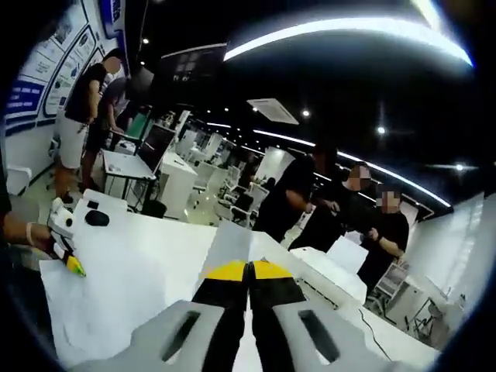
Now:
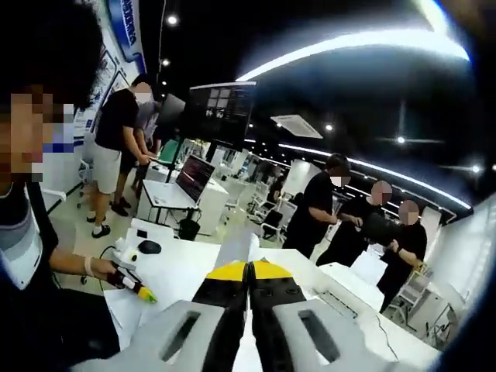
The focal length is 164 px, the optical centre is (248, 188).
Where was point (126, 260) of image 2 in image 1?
[60, 223]
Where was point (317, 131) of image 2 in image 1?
[293, 116]
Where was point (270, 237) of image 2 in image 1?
[240, 221]
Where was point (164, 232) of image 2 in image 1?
[117, 204]
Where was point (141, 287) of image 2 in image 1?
[69, 257]
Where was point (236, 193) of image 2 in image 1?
[206, 175]
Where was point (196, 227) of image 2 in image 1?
[162, 209]
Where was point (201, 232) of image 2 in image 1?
[169, 215]
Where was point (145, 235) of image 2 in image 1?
[95, 207]
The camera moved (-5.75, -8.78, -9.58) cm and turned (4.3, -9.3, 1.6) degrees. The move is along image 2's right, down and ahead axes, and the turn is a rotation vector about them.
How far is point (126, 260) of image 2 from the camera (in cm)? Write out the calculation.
Same point in image 1: (60, 223)
Lens distortion: too large to triangulate
Depth ≈ 31.6 cm
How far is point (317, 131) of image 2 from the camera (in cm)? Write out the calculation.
Same point in image 1: (293, 116)
Lens distortion: too large to triangulate
Depth ≈ 305.8 cm
